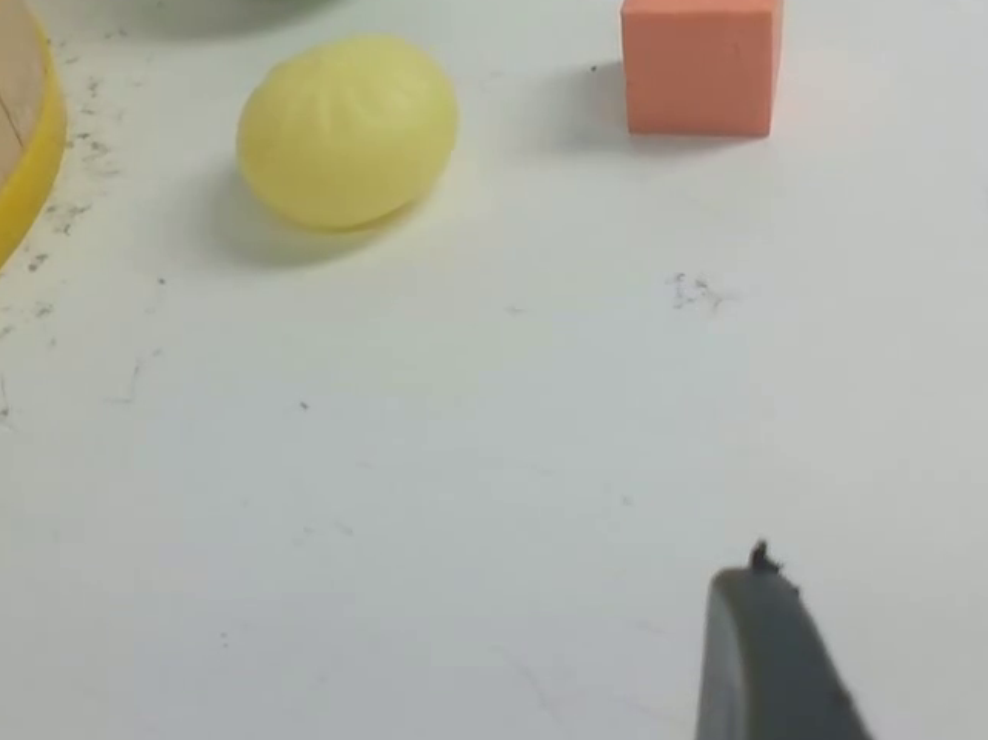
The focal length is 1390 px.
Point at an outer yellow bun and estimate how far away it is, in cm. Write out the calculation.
Location: (348, 114)
Opposite edges: (244, 174), (453, 91)
Size in pixels = sqrt((453 - 244)^2 + (174 - 91)^2) = 225 px
Physical size ≈ 5.2 cm
Distance from the camera = focal length * physical size / size in pixels = 1390 * 5.2 / 225 = 32.1 cm
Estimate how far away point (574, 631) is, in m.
0.24
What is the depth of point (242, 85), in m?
0.39
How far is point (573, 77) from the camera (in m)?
0.36
